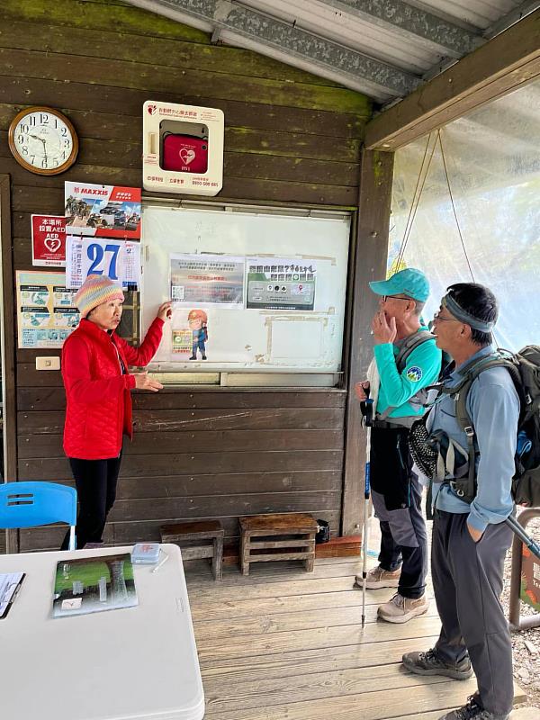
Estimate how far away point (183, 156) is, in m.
3.09
